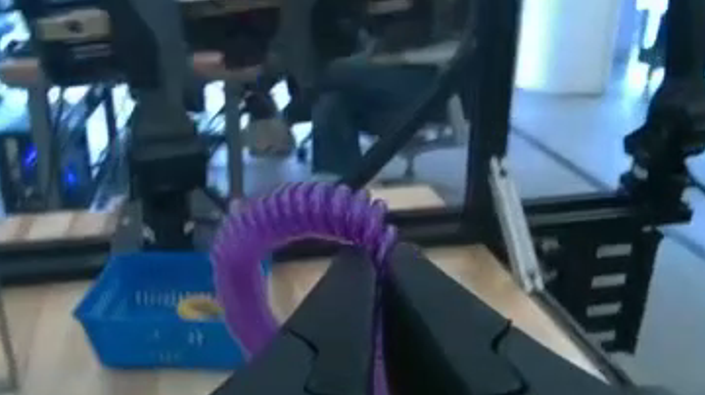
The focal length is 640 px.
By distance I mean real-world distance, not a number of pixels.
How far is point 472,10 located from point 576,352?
1.155 feet

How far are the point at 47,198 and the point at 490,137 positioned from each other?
166.6cm

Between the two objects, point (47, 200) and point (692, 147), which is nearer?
point (692, 147)

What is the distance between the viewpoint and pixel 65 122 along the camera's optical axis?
2200 mm

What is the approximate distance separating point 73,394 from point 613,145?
11.519 feet

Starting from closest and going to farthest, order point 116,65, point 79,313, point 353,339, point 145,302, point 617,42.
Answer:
1. point 353,339
2. point 116,65
3. point 79,313
4. point 145,302
5. point 617,42

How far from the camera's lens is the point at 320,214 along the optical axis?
11.2 centimetres

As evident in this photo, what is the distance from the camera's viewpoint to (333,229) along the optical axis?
0.367ft

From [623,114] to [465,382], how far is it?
444.2 cm

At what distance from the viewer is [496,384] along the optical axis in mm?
63

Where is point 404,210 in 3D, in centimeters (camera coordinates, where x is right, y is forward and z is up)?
(6.4, 80.3, -1.5)

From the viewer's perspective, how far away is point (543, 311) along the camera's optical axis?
634mm

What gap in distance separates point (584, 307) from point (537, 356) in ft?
2.677

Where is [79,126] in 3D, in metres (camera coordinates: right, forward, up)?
(-1.095, 2.475, 0.286)

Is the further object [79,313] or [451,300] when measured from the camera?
[79,313]

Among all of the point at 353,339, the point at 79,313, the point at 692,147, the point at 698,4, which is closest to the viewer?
the point at 353,339

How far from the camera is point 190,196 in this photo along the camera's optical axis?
686mm

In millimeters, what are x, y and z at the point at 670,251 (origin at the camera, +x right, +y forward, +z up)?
(1283, 2630, -215)

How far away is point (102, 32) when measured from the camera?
0.899ft

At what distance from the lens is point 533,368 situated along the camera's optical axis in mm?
66

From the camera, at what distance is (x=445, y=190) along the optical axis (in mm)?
886
